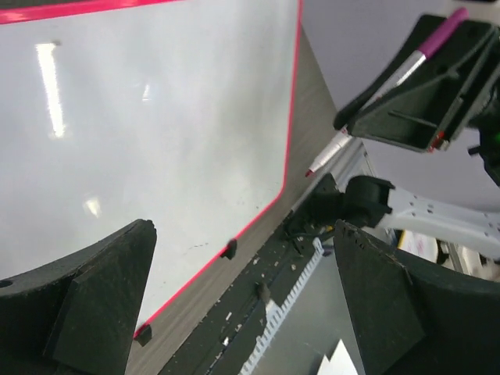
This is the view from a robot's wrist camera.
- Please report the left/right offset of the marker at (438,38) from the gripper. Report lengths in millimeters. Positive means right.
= +148
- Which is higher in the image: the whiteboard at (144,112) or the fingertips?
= the whiteboard at (144,112)
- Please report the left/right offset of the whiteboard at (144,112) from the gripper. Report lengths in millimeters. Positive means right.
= -75
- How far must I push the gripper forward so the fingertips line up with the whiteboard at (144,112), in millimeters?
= 109
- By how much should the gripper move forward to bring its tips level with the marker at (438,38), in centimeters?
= 15.4
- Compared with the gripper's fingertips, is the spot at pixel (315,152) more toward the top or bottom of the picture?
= top
